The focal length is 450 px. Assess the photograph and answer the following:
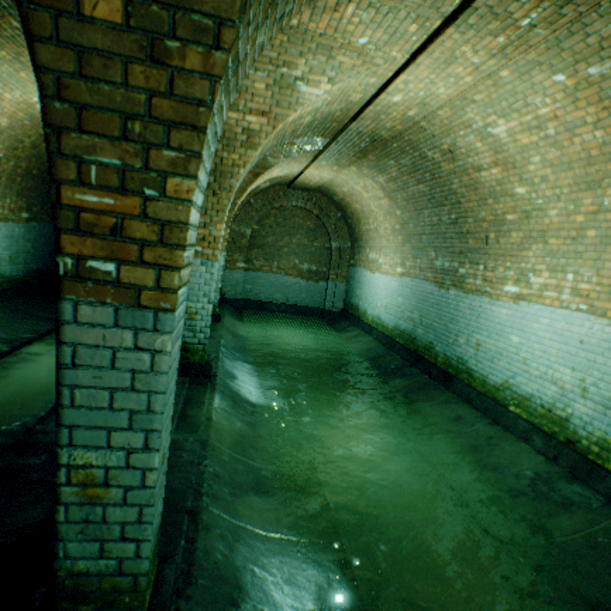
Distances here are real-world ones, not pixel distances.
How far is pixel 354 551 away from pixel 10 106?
9634 mm

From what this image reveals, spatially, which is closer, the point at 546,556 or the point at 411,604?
the point at 411,604

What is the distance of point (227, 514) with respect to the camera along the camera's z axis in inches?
147

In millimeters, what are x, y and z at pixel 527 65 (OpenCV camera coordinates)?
(2276, -2438, 4676)

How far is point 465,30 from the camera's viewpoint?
13.5 ft

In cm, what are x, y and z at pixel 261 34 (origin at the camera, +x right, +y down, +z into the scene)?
(-20, -127, 223)

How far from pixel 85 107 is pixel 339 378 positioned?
862 centimetres

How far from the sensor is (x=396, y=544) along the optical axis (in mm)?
4155

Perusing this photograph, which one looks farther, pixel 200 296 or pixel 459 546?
pixel 200 296

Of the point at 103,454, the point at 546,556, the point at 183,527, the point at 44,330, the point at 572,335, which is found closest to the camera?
the point at 103,454

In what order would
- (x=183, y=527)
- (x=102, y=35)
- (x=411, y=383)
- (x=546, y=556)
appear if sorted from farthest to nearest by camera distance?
(x=411, y=383) → (x=546, y=556) → (x=183, y=527) → (x=102, y=35)

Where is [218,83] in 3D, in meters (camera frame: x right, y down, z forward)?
(-0.32, -0.83, 1.78)

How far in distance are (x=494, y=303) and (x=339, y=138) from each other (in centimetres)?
408

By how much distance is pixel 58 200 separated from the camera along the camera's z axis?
5.97ft

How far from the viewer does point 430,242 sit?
32.8ft

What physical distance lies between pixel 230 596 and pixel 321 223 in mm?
15214

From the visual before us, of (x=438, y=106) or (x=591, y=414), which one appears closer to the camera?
(x=591, y=414)

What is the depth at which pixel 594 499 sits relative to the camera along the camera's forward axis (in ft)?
15.2

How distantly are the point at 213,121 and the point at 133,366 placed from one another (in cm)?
109

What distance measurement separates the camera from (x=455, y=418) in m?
7.19

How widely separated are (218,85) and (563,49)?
3.96 metres

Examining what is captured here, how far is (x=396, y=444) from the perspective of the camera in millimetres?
6583

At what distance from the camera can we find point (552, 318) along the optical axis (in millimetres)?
6009
